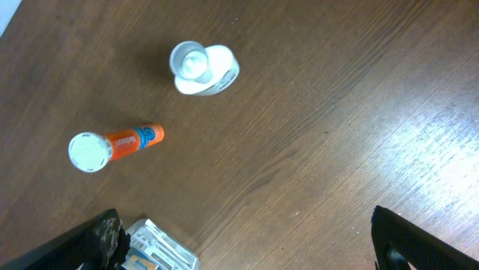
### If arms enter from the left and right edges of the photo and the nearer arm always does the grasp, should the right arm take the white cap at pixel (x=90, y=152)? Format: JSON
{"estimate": "no"}

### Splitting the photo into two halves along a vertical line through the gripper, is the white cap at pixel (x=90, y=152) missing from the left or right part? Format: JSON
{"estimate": "right"}

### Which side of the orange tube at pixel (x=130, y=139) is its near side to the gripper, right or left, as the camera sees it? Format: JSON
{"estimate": "right"}

